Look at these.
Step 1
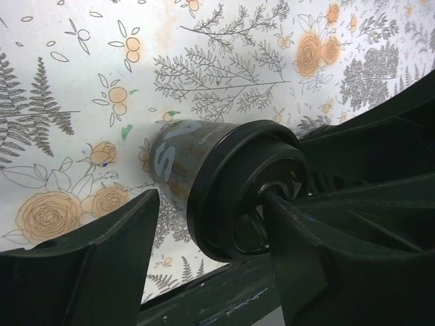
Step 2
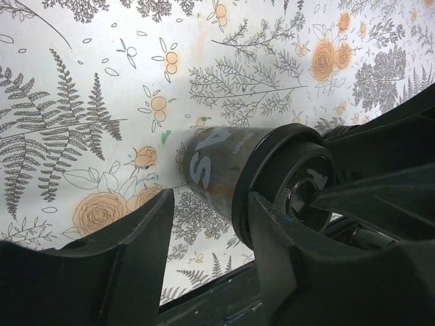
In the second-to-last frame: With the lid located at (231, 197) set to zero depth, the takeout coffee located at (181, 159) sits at 0.031 metres.
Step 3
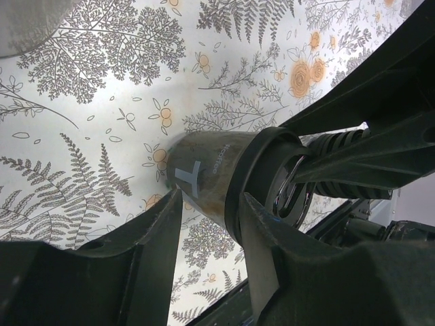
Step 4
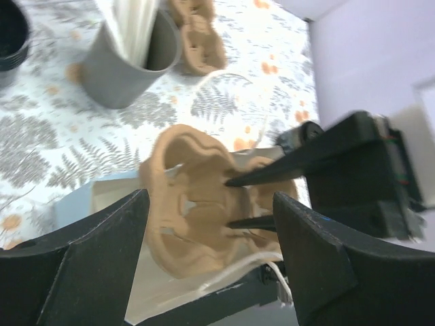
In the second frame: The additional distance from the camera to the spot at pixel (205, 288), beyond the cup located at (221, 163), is 0.124 metres.
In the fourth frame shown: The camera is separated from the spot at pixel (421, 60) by 0.702 metres.
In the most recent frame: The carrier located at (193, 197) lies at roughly 0.240 metres from the camera.
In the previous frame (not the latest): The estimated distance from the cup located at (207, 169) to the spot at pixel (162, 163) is 0.068 metres.
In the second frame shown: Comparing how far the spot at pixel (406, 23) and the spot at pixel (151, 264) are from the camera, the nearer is the spot at pixel (151, 264).
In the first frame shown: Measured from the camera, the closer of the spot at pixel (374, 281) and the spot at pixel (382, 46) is the spot at pixel (374, 281).
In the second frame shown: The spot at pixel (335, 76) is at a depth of 0.334 metres.
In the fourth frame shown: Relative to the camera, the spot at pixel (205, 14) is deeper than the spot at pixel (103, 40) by 0.240 metres.
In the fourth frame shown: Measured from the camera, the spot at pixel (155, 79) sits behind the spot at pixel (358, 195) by 0.197 metres.
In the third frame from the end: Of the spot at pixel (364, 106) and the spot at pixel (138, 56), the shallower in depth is the spot at pixel (138, 56).
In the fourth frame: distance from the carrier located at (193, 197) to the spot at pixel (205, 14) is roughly 0.486 metres
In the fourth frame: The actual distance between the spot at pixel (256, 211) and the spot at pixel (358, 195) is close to 0.104 metres.
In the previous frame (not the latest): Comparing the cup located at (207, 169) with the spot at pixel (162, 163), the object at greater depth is the spot at pixel (162, 163).
